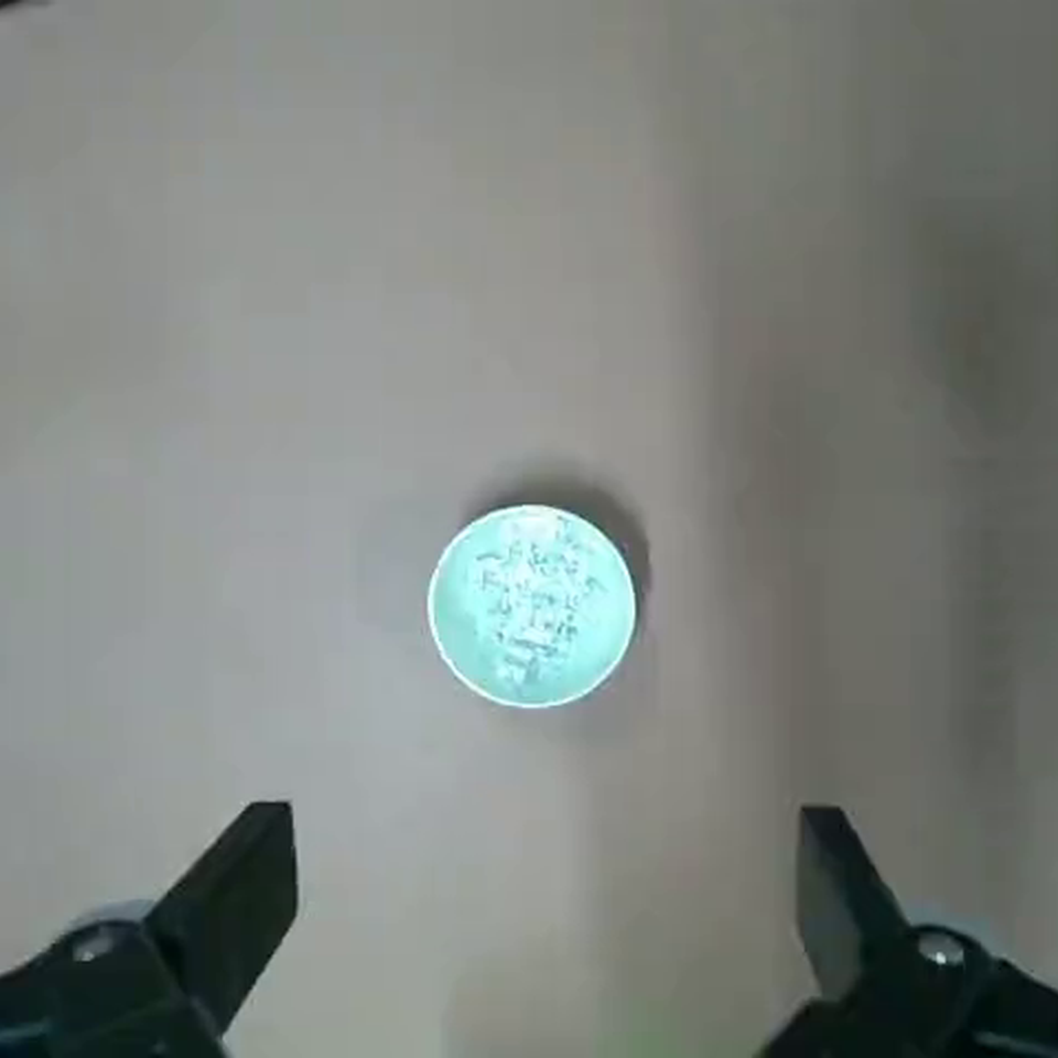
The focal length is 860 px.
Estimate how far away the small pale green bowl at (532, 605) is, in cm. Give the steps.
Physical span ≈ 13.7 cm
Edge pixels: (459, 534), (606, 681)
Span in pixels = √((606 - 459)² + (681 - 534)²) = 208 px
Distance = focal length × physical span / span in pixels = 860 × 13.7 / 208 = 56.6 cm
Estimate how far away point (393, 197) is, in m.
0.57
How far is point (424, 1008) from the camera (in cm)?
65.7
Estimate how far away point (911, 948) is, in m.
0.10
